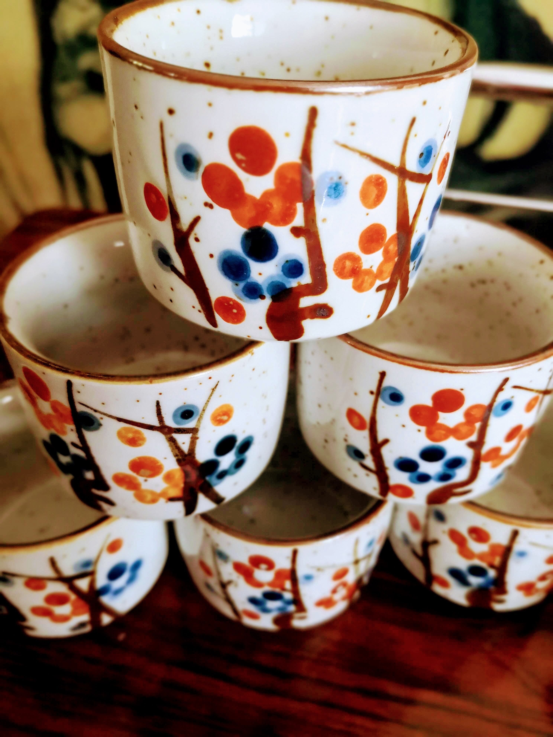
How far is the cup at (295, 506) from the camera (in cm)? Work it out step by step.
Edge pixels: (340, 479), (219, 612)
Actual size ≈ 6.8 cm
Apparent size = sqrt((340 - 219)^2 + (612 - 479)^2) = 180 px
Focal length ≈ 570 px
Distance from the camera = focal length * actual size / apparent size = 570 * 6.8 / 180 = 21.5 cm
